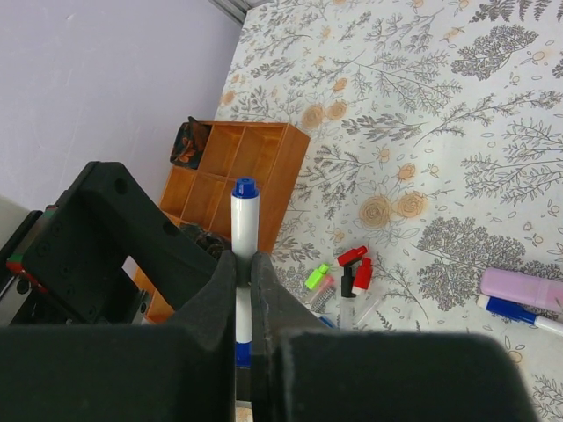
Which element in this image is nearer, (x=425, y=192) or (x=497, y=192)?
(x=497, y=192)

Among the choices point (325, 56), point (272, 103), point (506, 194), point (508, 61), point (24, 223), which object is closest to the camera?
point (24, 223)

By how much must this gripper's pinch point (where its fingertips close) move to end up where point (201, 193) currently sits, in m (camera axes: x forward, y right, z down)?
(0.470, -0.118, -0.048)

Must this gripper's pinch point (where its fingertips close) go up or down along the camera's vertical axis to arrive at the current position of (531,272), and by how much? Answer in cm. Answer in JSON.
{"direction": "down", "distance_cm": 3.2}

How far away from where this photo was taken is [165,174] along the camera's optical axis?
70.1 centimetres

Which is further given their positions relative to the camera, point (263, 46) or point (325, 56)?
point (263, 46)

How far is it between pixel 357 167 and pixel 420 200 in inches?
3.68

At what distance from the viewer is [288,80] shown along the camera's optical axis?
603 mm

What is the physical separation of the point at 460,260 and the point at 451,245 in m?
0.02

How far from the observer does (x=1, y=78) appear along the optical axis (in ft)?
1.63

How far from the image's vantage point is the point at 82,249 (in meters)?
0.16

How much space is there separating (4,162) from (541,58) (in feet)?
2.16

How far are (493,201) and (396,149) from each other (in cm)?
12.0

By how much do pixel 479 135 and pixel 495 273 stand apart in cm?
14.1

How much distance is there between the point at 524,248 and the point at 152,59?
24.20 inches

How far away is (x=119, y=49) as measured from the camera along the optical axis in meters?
0.61

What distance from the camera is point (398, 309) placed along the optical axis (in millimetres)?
393

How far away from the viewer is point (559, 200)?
13.15 inches

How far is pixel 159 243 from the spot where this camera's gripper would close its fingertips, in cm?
5.1

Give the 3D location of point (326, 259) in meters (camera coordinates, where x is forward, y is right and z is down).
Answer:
(0.465, 0.053, 0.059)

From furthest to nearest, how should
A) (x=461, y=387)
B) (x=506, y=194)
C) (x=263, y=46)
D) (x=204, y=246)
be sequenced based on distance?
(x=263, y=46), (x=204, y=246), (x=506, y=194), (x=461, y=387)

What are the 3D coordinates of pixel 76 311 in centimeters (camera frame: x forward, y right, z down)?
(15.6, -8.8, 4.4)

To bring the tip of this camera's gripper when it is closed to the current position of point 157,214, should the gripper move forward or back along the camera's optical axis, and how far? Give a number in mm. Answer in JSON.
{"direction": "forward", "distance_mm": 31}

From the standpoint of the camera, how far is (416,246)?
0.40 meters

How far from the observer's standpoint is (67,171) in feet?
1.89

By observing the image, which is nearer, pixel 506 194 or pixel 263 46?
pixel 506 194

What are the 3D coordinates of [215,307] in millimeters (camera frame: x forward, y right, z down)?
(90, -16, 23)
